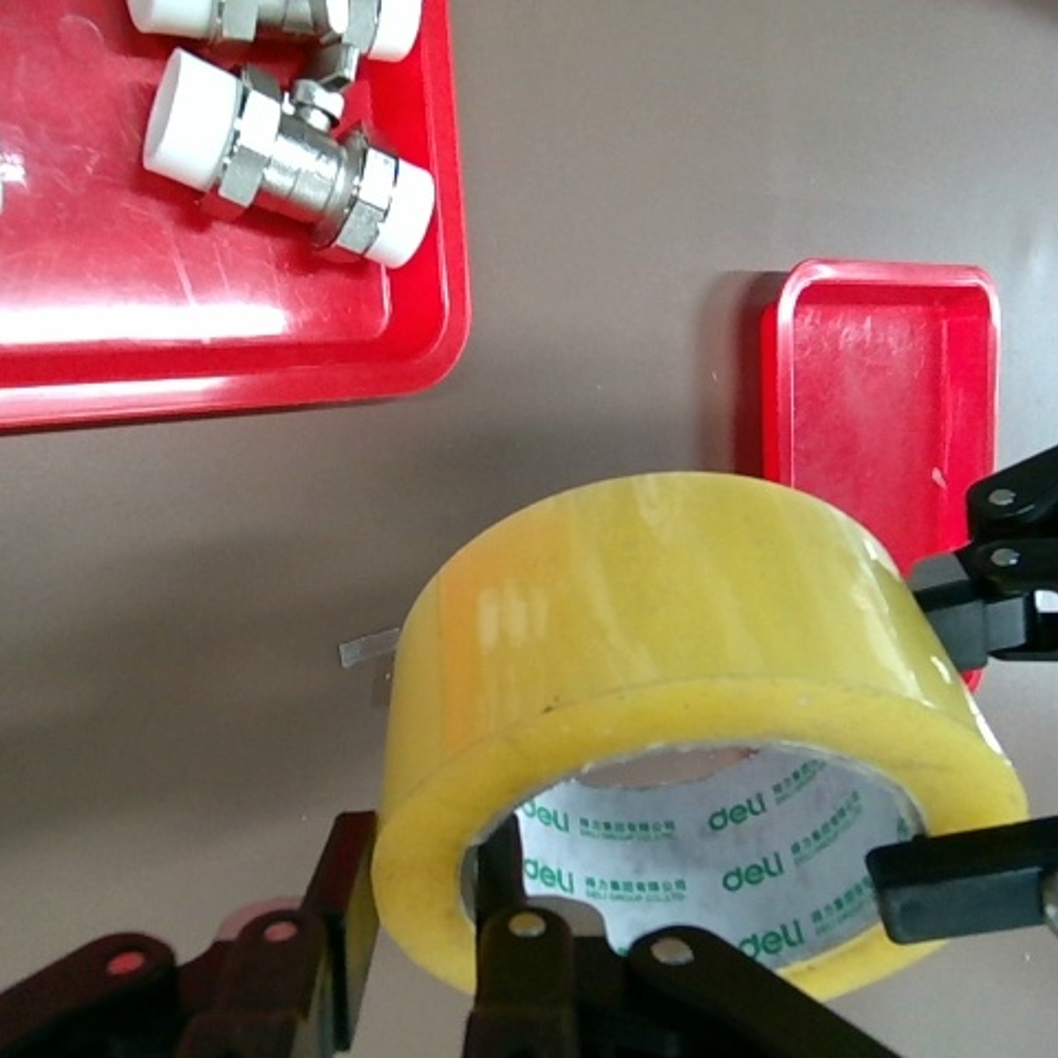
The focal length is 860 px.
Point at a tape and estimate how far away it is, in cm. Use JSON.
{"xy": [682, 671], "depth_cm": 12.2}
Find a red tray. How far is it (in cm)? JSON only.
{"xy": [100, 303], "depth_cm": 31.5}
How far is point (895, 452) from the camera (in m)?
0.651
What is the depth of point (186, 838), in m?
0.361
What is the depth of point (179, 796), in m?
0.357
